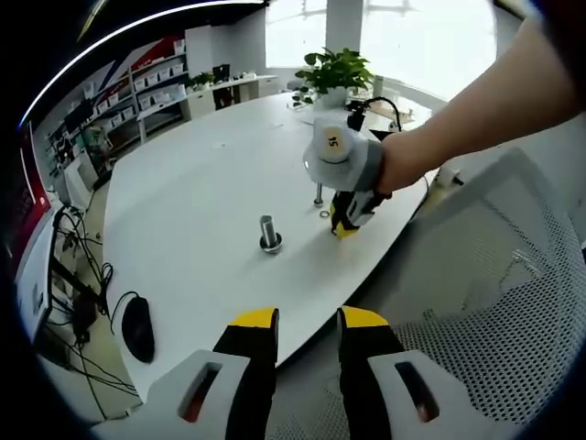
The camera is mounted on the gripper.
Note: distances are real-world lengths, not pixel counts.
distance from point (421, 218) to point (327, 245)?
~214 mm
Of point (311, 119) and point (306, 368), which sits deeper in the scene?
point (311, 119)
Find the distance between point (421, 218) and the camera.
~355 mm
